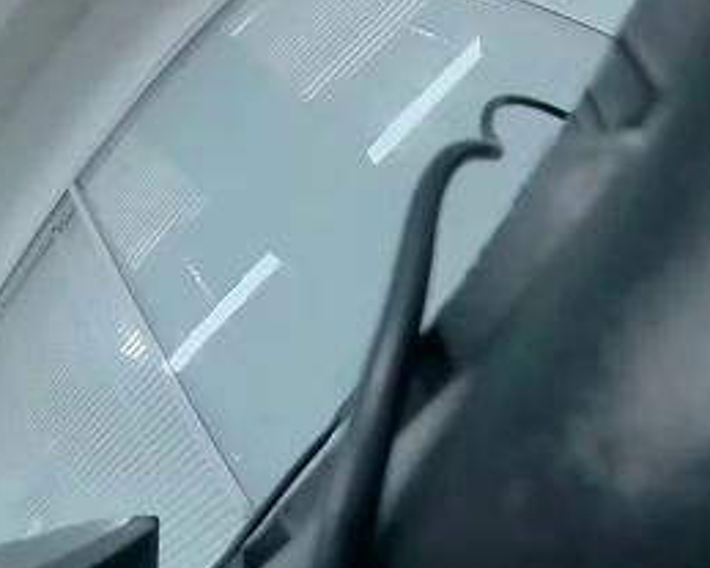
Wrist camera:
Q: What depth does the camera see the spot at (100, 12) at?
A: approx. 136.1 cm
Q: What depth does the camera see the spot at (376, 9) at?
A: approx. 89.0 cm
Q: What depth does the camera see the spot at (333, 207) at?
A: approx. 76.8 cm
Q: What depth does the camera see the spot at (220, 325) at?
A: approx. 76.9 cm
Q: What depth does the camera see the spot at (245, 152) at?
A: approx. 88.9 cm
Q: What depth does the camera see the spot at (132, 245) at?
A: approx. 92.8 cm
